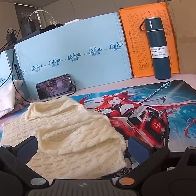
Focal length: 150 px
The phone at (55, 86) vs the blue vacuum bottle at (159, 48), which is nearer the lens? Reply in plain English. The blue vacuum bottle is closer.
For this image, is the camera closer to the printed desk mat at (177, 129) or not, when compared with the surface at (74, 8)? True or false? true
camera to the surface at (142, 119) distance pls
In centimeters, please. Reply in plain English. Around 29.3 centimeters.
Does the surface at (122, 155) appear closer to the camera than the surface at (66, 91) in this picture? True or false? true
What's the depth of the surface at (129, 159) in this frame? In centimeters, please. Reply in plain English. It's 19.6 centimeters away.
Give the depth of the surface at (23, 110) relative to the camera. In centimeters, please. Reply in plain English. It's about 54.1 centimeters away.
